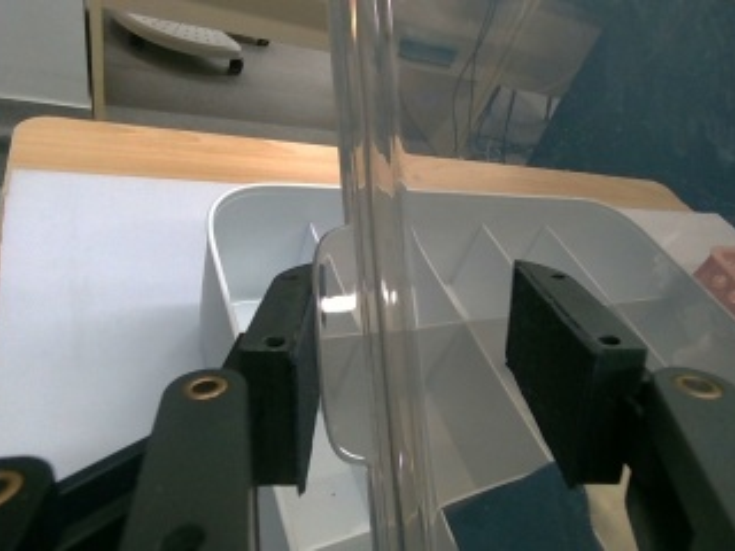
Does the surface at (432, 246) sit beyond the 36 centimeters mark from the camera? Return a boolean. False
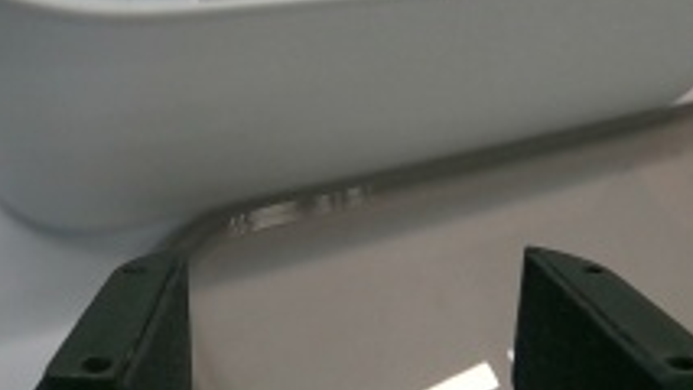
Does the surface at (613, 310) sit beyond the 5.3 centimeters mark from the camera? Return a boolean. True
